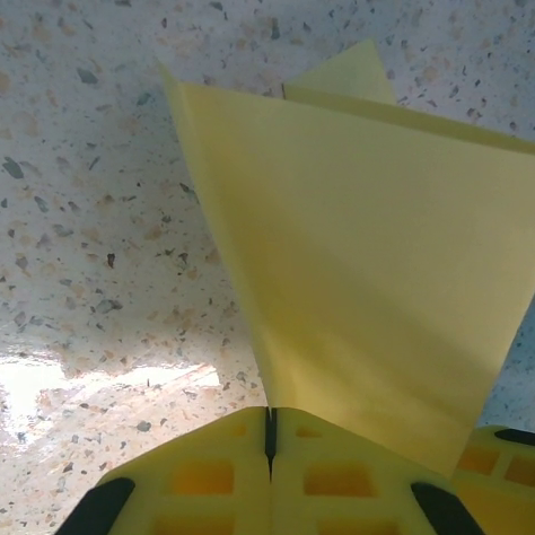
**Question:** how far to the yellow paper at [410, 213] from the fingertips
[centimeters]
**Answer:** Around 5.9 cm to the yellow paper at [410, 213].

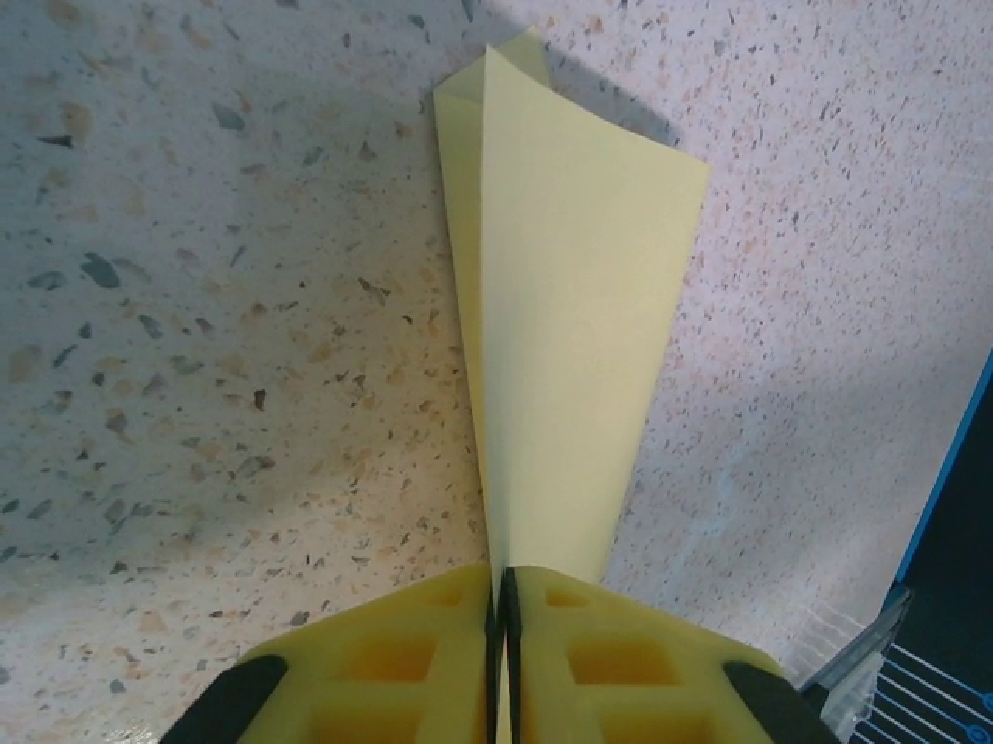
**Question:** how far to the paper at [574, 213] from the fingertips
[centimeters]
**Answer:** Around 7.6 cm to the paper at [574, 213].

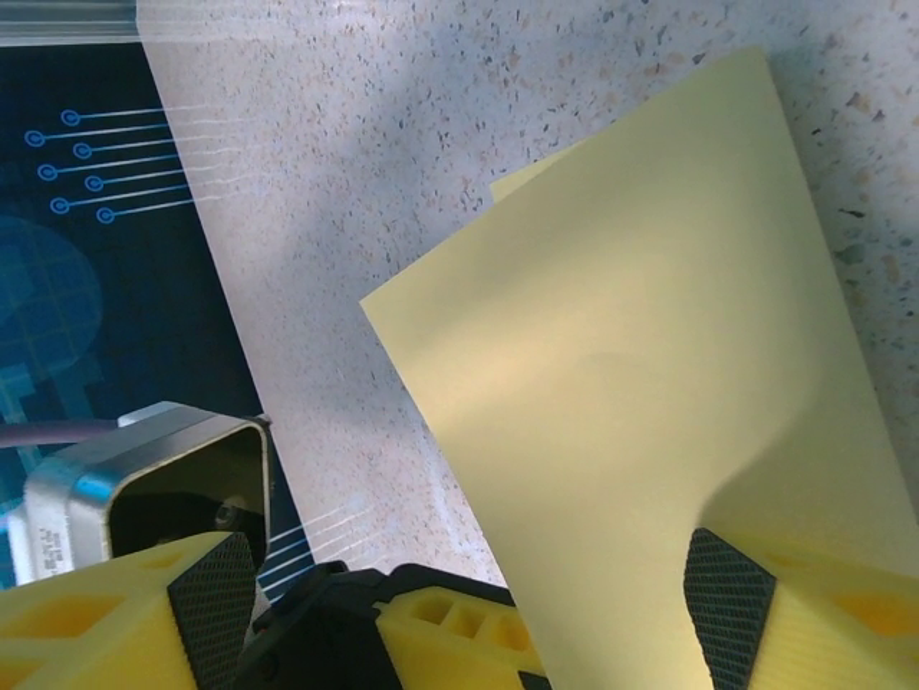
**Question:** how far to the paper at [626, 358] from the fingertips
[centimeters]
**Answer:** Around 4.3 cm to the paper at [626, 358].

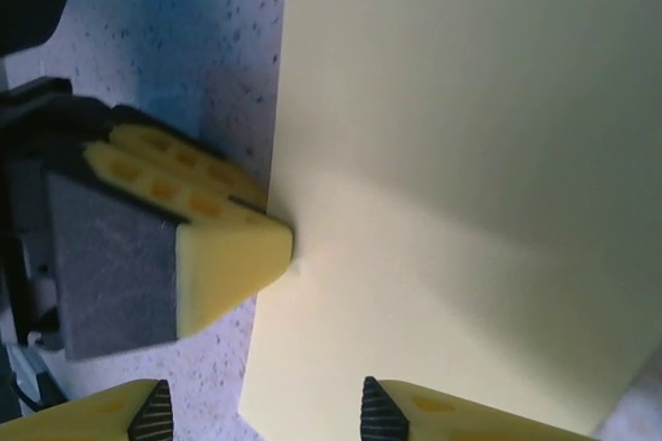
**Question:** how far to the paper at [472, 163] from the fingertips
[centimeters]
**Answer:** Around 6.3 cm to the paper at [472, 163].

